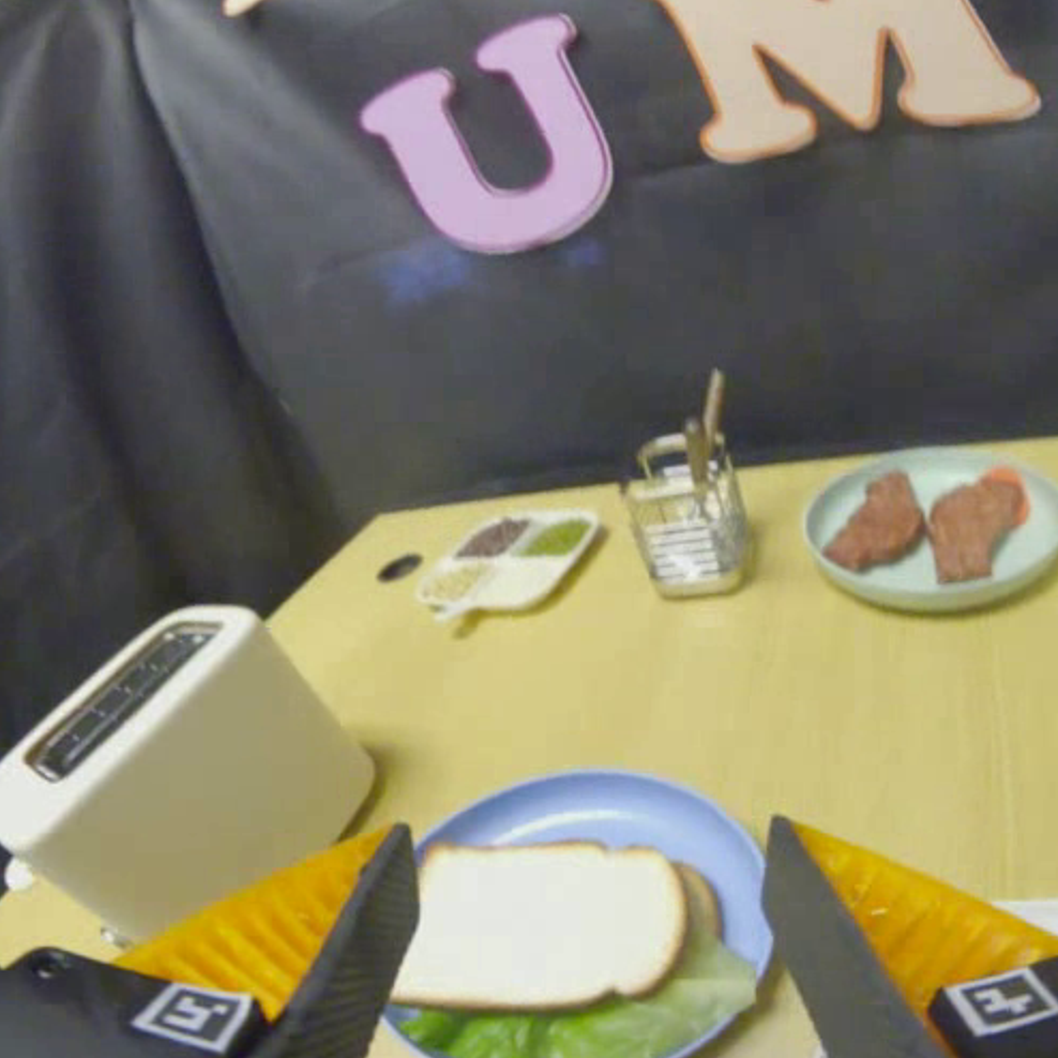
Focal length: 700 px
required jaw opening for the metal utensil holder:
8.3 cm.
the metal utensil holder-the blue plate at (605, 806) closer to camera:
The blue plate.
distance from the bread slice at (555, 919) to the white toaster at (185, 780):
21.1 cm.
